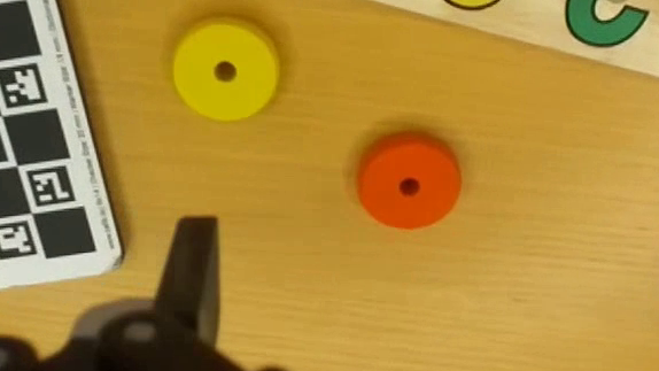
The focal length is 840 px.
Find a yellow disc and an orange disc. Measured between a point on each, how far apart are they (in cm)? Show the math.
Yellow disc: at (225, 61), depth ~ 29.3 cm
Orange disc: at (409, 182), depth ~ 31.0 cm
Difference across the image ~ 7.9 cm
Depth difference = 31.0 - 29.3 = 1.7 cm
Distance = sqrt(difference across the image**2 + depth difference**2) = sqrt(7.9**2 + 1.7**2) = 8.1 cm
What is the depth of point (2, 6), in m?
0.285
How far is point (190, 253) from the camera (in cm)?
13.8
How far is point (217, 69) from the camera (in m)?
0.293
